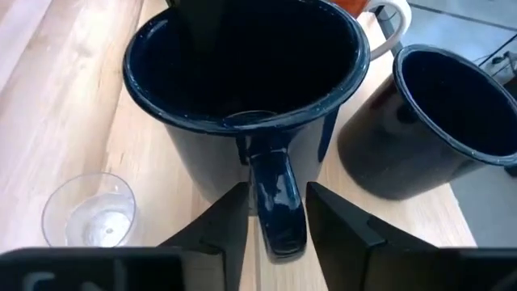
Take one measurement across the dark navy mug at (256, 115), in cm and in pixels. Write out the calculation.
True size ≈ 8.9 cm
Opposite edges: (123, 69), (329, 141)
Size in the image = √((329 - 123)² + (141 - 69)²) = 218 px
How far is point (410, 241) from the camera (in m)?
0.061
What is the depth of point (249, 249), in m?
0.330
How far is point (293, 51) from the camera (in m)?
0.154
